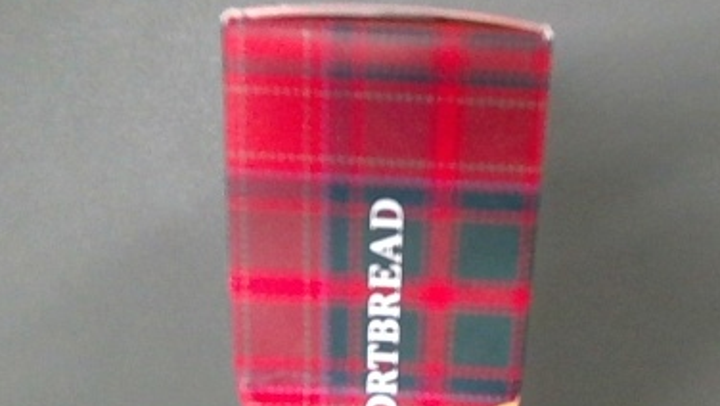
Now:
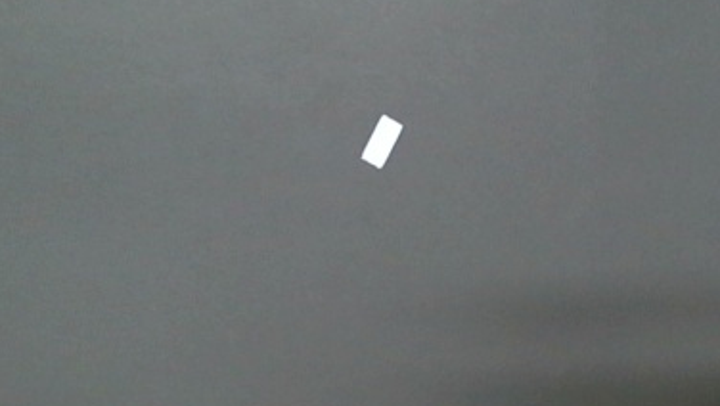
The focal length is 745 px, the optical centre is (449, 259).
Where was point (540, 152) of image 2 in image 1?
[643, 318]
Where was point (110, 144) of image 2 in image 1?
out of view
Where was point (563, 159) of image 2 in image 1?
[683, 316]
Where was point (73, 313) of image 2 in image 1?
out of view
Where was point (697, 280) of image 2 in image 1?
out of view
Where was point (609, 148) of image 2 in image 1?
out of view
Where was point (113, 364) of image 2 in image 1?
out of view
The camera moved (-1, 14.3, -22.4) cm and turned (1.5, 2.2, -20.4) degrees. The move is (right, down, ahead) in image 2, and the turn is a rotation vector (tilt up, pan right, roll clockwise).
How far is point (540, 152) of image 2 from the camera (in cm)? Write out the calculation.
In image 1: (643, 318)
Lens distortion: small
With the camera's turn undone = (643, 318) rotated by (-1.5, -2.2, 20.4) degrees = (578, 395)
Shift in y = 395 - 152 = 243 px
Pixels from centre = 395 - 259 = 136 px
Depth = (focal length × move down - pixels from centre × move ahead) / shift = (745 × 14.3 - 136 × (-22.4)) / 243 = (10653.5 - (-3046.4)) / 243 = 13699.9 / 243 = 56.4 cm
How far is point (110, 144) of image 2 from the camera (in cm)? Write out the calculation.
In image 1: out of view, so can't triangulate
Depth ≈ 56.6 cm
